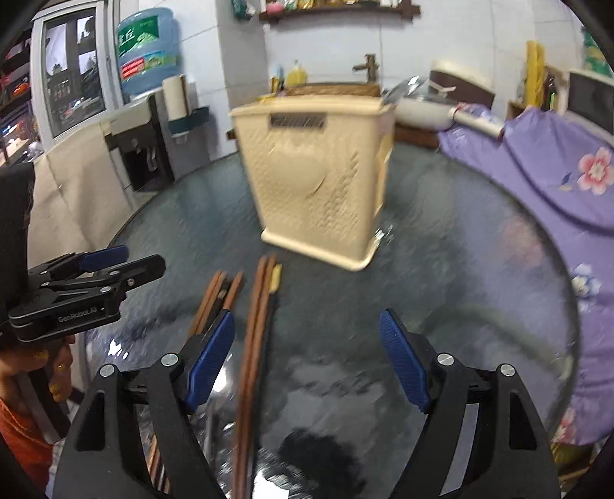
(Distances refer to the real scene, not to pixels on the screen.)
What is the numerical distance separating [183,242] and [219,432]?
0.822 feet

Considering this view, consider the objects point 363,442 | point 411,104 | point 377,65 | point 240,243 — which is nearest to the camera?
point 363,442

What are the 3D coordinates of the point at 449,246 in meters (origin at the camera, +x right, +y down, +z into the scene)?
(0.175, -0.004, 0.254)

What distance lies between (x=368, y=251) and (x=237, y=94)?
970 mm

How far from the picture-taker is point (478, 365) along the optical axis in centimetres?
14.4

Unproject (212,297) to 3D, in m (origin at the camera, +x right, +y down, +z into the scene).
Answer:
(-0.092, 0.047, 0.216)

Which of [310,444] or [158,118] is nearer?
[310,444]

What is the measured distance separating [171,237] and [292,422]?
294mm

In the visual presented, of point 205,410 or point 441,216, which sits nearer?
point 205,410

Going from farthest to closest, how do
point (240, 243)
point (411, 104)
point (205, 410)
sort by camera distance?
point (411, 104)
point (240, 243)
point (205, 410)

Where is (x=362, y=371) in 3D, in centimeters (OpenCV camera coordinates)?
(4.2, 9.2, 16.1)

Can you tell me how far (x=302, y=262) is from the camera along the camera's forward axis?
25.5cm

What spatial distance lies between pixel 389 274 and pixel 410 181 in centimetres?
23.5

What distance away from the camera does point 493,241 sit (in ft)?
0.828

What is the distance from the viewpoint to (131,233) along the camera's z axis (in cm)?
33.7

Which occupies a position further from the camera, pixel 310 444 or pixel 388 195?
pixel 388 195

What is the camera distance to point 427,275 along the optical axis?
0.225m

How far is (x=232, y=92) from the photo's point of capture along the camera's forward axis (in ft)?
2.649

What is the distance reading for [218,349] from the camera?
8.6 centimetres

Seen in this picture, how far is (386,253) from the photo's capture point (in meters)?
0.254

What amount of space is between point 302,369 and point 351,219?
13.1 centimetres

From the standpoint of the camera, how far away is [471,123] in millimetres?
535

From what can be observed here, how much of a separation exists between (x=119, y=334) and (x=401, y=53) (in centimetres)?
133.4
